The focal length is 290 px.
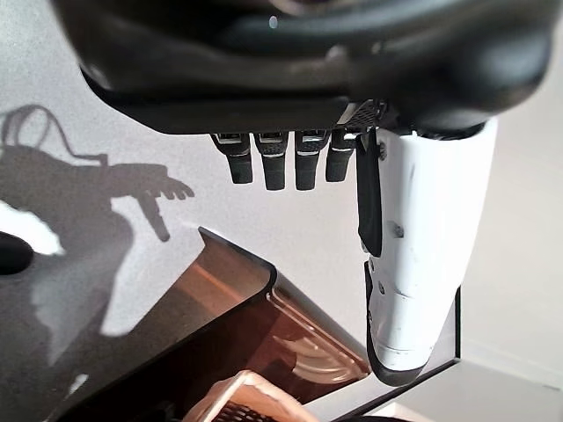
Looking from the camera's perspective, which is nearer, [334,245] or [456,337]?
[334,245]

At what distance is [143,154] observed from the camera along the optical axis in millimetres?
450

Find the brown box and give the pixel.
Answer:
(220, 324)

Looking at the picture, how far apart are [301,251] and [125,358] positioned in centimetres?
35.6

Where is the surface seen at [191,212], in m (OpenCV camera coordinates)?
(-0.169, 0.007, 0.489)

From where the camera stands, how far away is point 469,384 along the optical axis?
935 mm

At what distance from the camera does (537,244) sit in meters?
1.028

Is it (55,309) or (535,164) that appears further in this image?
(535,164)

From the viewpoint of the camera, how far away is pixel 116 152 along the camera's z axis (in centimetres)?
42.9

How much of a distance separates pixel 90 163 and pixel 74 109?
0.258ft

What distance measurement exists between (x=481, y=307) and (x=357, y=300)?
2.580 feet

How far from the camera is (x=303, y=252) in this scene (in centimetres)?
61.4

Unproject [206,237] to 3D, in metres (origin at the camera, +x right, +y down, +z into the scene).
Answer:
(-0.145, 0.052, 0.497)

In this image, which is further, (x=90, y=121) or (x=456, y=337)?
(x=456, y=337)

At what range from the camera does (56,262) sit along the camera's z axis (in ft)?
1.266

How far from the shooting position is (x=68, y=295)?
39.2 centimetres

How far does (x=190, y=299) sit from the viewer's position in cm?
48.6

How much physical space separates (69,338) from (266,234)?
1.104 feet
